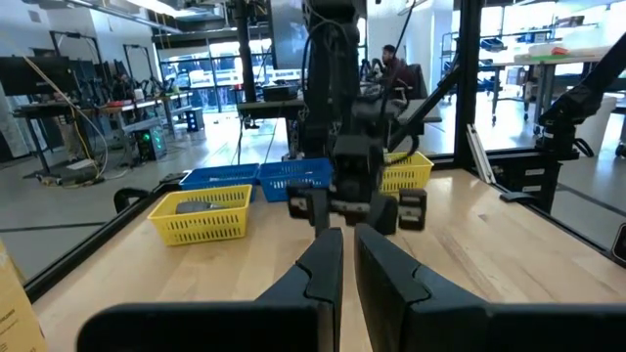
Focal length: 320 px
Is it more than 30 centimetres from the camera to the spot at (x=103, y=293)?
Yes.
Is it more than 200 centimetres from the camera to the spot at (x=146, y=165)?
Yes.
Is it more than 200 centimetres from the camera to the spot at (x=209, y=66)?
Yes.
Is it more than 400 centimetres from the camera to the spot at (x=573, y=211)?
No.
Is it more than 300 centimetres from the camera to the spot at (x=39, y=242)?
No.
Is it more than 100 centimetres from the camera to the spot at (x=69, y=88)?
Yes.
